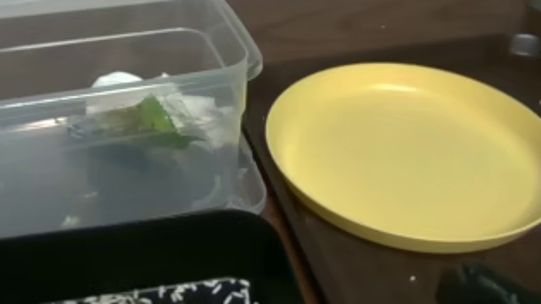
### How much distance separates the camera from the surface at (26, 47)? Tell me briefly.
The depth is 35.0 centimetres.

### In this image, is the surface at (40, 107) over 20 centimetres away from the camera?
Yes.

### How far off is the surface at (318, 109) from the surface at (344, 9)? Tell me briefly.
My estimate is 20.5 centimetres.

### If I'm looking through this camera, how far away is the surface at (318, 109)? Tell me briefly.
The surface at (318, 109) sits about 41.5 centimetres away.

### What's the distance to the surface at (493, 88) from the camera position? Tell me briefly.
41.9 centimetres, roughly.

